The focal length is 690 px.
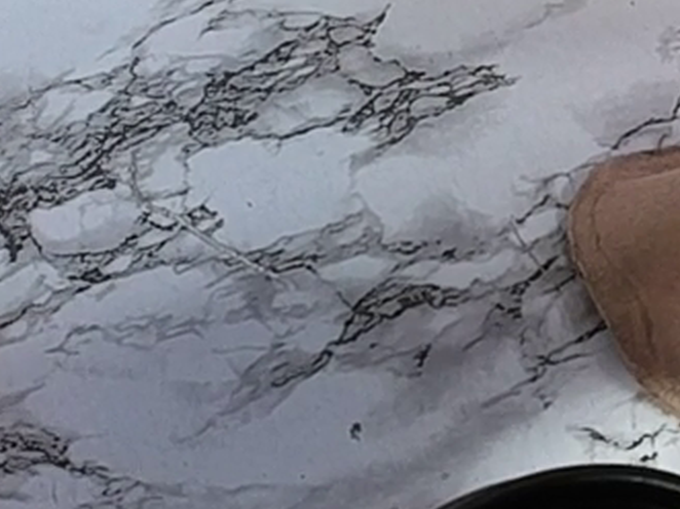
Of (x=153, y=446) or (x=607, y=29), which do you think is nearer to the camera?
(x=153, y=446)

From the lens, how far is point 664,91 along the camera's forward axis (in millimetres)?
260

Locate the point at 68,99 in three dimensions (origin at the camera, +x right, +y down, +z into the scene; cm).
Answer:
(-10.3, -5.8, 24.5)

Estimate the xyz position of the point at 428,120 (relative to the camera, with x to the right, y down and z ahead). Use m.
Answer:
(0.031, -0.049, 0.248)

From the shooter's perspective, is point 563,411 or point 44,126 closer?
point 563,411

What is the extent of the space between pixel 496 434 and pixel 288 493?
6.8 cm

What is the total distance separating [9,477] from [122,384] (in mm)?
49

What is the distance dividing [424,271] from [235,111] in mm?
89

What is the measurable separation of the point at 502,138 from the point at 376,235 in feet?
0.199

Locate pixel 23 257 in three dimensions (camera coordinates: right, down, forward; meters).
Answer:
(-0.110, 0.000, 0.224)

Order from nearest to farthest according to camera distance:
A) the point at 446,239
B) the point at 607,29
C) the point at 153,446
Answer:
the point at 153,446 → the point at 446,239 → the point at 607,29

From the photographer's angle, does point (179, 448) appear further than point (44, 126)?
No

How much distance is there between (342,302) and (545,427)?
0.078 meters

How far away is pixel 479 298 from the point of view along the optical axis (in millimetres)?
226

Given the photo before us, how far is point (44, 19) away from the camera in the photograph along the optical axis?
25.7 cm

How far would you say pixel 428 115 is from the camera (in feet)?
0.815

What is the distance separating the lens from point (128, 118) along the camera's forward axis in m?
0.243

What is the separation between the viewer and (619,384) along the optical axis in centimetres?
21.8

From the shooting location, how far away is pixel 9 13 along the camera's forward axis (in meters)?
0.258

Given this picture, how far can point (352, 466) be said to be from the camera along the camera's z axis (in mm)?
206

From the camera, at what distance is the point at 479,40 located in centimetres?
26.2

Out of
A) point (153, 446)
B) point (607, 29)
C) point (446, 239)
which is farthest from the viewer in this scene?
point (607, 29)

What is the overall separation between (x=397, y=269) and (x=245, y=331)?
5.4 cm
